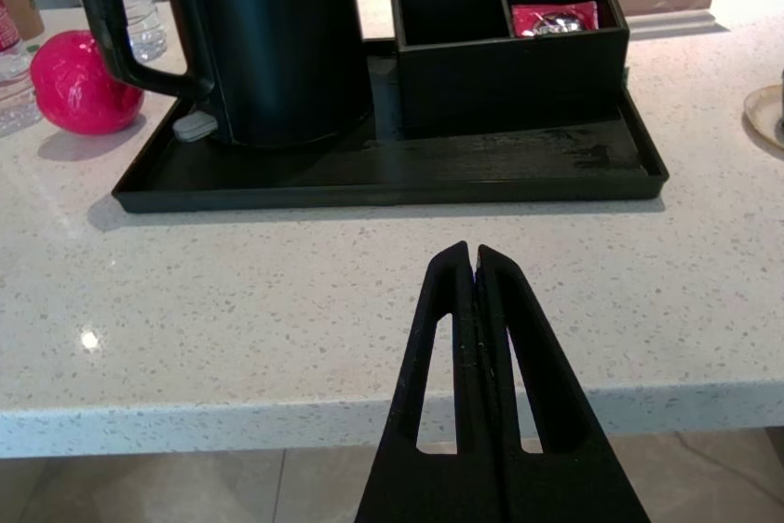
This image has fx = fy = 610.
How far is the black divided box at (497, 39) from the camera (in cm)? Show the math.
True span ≈ 16.5 cm
Edges: (396, 46), (629, 31)
Span in pixels = √((629 − 396)² + (46 − 31)²) = 233 px
Depth = focal length × true span ÷ span in pixels = 610 × 16.5 ÷ 233 = 43.2 cm
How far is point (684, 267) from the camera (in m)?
0.339
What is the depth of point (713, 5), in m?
0.617
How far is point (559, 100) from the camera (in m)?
0.455
